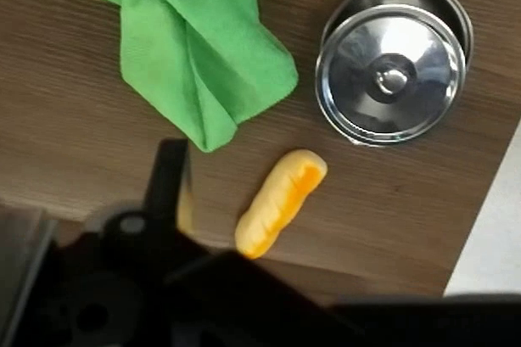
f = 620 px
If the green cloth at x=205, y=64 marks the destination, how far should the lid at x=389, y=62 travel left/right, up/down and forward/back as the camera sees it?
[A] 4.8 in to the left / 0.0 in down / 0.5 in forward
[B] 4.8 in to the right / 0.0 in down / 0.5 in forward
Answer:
A
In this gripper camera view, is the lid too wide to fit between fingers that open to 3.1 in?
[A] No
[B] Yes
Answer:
B
